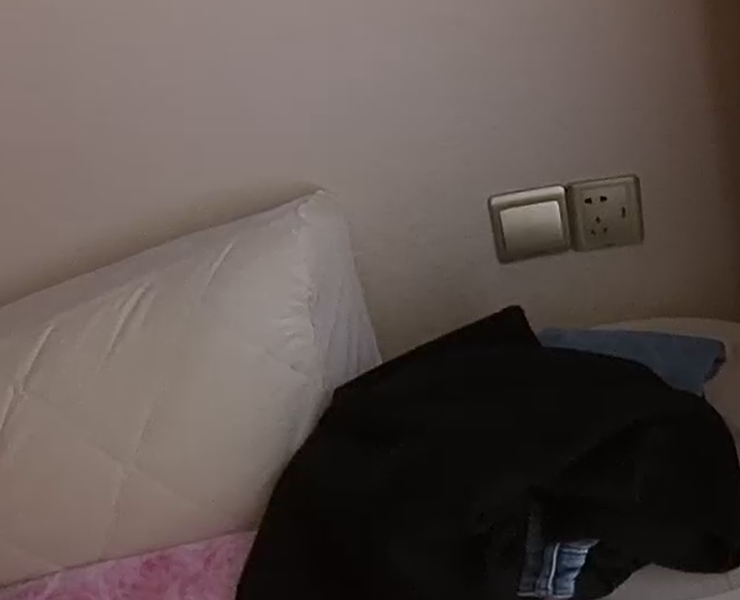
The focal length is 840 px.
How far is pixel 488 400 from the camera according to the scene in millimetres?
718

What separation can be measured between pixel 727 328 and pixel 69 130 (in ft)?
2.623

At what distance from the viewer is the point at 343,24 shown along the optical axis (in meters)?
0.898

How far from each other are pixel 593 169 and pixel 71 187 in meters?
0.609

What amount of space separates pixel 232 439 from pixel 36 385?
23.6 cm

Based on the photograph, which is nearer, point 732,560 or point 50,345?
point 732,560

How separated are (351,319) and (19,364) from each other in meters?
0.378

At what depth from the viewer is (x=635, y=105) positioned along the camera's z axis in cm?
90.7

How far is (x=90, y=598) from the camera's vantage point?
0.853 metres

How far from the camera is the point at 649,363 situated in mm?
797

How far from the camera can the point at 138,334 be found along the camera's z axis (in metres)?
0.859

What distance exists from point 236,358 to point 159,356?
0.083 metres

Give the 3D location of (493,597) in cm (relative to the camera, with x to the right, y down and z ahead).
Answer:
(9.1, 22.5, 60.9)

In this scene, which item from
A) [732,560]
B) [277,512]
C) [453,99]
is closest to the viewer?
[732,560]

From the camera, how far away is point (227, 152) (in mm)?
957

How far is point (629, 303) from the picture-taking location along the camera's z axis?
39.56 inches

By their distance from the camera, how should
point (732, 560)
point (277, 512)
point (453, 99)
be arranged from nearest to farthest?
point (732, 560)
point (277, 512)
point (453, 99)

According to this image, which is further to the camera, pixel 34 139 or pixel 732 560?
pixel 34 139

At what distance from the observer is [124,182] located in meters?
0.971

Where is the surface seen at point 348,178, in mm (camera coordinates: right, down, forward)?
(-29, -140, 965)

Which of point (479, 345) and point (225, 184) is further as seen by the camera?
point (225, 184)

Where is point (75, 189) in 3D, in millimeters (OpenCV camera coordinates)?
(-356, -147, 977)

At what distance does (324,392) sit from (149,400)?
185 mm
